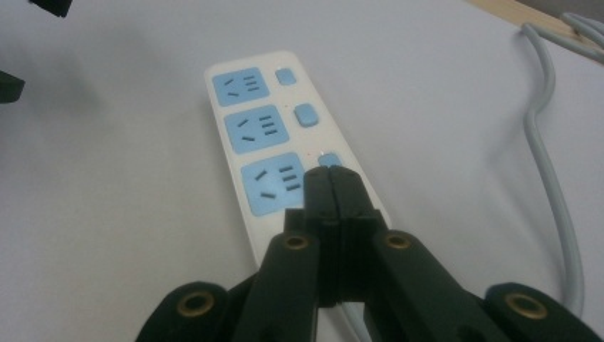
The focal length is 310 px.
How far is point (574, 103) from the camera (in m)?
0.251
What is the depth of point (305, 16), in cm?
31.6
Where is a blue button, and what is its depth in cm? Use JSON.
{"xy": [306, 117], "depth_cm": 19.5}
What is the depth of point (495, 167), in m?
0.215
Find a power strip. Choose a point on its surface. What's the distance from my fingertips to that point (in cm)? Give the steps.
Where the fingertips would meet: at (326, 188), depth ≈ 11.2 cm
Power strip: at (282, 138), depth ≈ 18.7 cm
Ahead = object depth - fingertip depth = 18.7 - 11.2 = 7.5 cm
Right of the fingertips ≈ -2.0 cm
Down from the fingertips ≈ -2.6 cm
Distance = sqrt(ahead^2 + right^2 + down^2) = sqrt(7.5^2 + (-2.0)^2 + (-2.6)^2) = 8.2 cm
